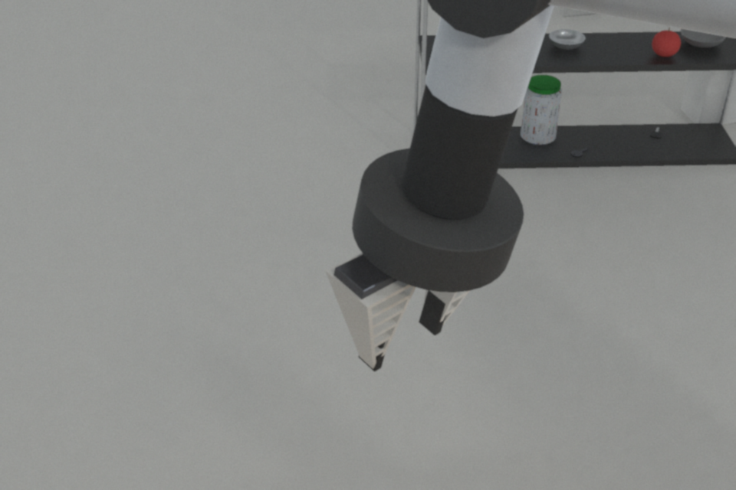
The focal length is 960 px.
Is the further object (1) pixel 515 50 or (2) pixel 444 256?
(2) pixel 444 256

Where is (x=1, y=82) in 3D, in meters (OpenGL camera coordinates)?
(-1.009, 0.449, -2.637)

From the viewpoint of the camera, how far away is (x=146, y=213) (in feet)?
7.027

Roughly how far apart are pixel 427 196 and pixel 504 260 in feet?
0.173

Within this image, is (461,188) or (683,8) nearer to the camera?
(683,8)

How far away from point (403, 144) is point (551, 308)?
67.6 cm

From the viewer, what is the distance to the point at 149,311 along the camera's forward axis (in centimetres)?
187.7

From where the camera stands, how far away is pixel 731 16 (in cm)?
32.5

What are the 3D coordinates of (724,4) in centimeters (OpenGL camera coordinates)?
(12.0, 8.1, -32.3)

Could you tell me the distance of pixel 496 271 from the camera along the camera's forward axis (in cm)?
46.8

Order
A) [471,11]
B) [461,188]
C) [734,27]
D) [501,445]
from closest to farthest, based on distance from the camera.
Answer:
[734,27] < [471,11] < [461,188] < [501,445]

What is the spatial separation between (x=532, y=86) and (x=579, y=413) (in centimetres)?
89.3

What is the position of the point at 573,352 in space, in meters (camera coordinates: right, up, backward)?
(0.382, -0.201, -1.782)

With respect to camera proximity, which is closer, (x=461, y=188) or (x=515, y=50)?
(x=515, y=50)

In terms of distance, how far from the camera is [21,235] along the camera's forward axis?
6.816ft

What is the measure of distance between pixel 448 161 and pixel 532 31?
7.2cm

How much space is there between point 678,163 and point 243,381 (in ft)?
3.944

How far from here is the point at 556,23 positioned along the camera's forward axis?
9.610ft

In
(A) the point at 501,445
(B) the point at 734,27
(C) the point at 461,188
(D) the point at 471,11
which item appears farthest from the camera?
(A) the point at 501,445

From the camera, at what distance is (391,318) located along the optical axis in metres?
0.498

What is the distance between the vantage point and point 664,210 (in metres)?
2.144

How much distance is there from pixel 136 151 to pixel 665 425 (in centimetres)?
139.7

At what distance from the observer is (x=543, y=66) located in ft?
6.957
